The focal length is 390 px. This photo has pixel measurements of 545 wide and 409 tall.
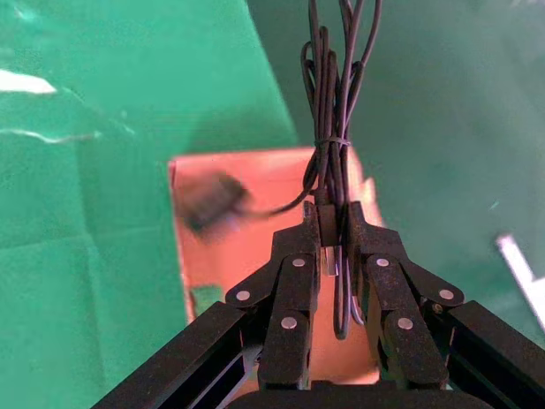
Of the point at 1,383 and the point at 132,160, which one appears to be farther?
the point at 132,160

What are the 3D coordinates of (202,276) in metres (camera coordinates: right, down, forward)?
(-0.068, 0.070, 0.386)

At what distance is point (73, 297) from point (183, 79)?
11.84 inches

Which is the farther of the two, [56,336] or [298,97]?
[298,97]

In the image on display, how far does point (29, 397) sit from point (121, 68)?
0.36 m

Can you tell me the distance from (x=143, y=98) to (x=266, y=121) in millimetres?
154

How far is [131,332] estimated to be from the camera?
1.144 feet

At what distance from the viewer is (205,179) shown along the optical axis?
425 millimetres

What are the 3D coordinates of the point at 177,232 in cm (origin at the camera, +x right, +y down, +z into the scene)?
(-9.6, 2.9, 40.4)

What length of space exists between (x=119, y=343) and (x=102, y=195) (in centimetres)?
14.8

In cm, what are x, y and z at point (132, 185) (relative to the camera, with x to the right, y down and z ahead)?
(-14.5, -1.9, 41.8)

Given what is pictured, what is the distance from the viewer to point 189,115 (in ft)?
1.60

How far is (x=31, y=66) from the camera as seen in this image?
456mm

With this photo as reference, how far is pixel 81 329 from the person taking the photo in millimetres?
340

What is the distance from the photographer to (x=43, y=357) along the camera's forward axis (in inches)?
12.73

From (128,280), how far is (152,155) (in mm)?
145

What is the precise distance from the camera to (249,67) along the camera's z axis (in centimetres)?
56.7

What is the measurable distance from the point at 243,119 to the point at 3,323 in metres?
0.33

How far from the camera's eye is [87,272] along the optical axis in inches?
14.30

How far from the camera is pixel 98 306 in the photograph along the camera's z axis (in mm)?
352

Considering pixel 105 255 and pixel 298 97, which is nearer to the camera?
pixel 105 255
